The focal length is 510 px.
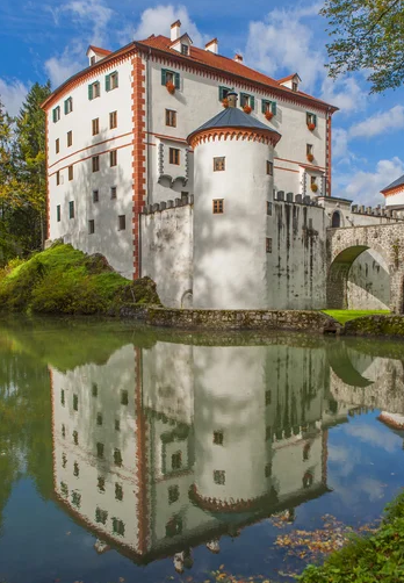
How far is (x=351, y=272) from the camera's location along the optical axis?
31367 millimetres

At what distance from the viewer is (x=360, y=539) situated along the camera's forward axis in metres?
4.28

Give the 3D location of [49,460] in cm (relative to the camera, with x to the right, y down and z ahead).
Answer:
(-207, 229, 681)

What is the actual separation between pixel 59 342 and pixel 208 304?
332 inches

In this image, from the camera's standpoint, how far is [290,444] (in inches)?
293

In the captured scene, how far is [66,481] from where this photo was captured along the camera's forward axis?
20.1 feet

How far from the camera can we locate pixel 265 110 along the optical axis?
35.7m

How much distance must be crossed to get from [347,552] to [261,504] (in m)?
1.52

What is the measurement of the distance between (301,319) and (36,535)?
57.4 feet

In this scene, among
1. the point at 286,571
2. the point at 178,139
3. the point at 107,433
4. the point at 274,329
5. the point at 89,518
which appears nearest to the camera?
the point at 286,571

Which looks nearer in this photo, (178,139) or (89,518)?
(89,518)

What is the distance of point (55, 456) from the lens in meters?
6.93

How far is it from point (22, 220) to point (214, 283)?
32.9 metres

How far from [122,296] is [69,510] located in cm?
2434

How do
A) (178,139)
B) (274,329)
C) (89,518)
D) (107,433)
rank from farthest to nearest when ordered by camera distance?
1. (178,139)
2. (274,329)
3. (107,433)
4. (89,518)

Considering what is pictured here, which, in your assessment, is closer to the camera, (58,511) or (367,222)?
(58,511)

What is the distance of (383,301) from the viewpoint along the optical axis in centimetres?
3226

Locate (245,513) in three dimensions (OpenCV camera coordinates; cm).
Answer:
(46, 235, 526)

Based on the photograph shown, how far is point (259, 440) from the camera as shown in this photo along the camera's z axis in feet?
24.9

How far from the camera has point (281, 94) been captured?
3665 cm

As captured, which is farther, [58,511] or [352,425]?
[352,425]

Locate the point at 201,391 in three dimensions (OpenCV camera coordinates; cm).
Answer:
(-1, 212, 1058)

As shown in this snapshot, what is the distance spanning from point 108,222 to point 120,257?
103 inches
